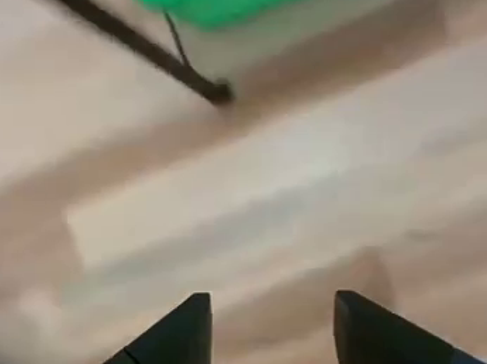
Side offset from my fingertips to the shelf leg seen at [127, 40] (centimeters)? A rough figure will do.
left: 5 cm

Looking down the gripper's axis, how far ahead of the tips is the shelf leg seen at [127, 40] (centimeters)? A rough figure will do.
roughly 11 cm

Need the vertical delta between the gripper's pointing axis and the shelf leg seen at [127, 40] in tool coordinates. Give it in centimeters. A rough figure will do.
up: 7 cm

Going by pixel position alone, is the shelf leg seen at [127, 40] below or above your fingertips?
above

